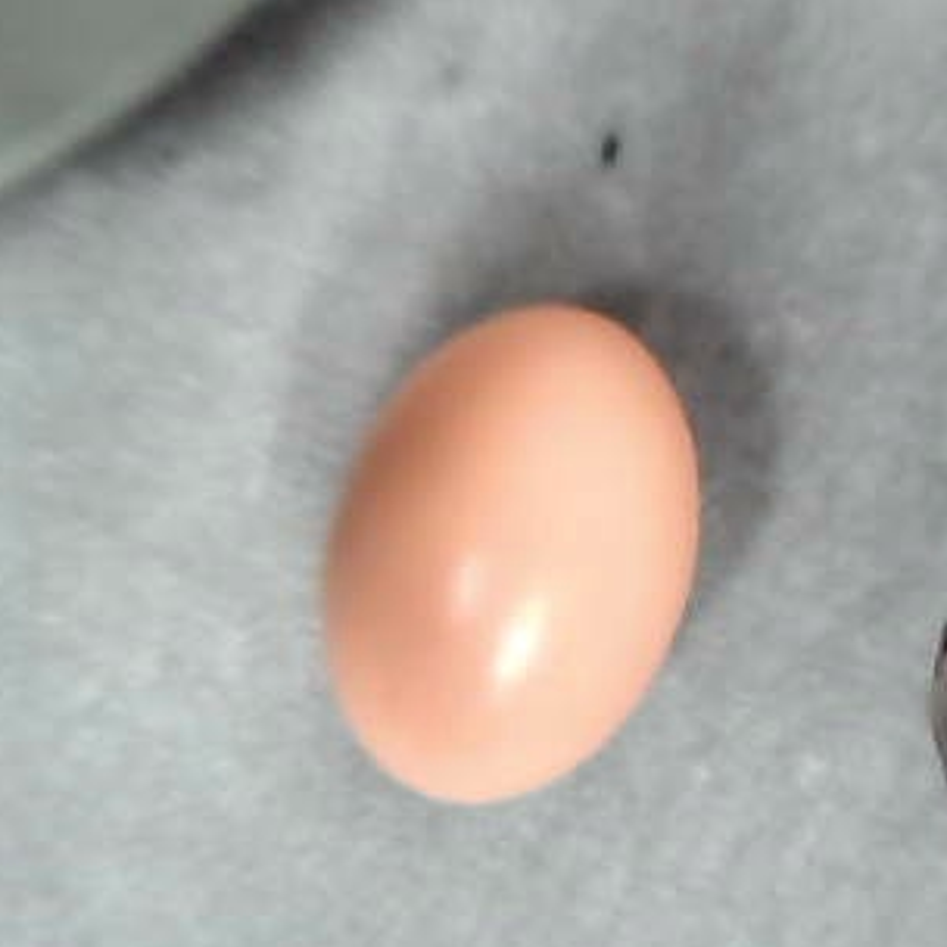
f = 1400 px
Could a parallel gripper set to 7 centimeters close around the egg?
yep
Could you estimate how far the egg is from the camera in cm?
approx. 15.9 centimeters
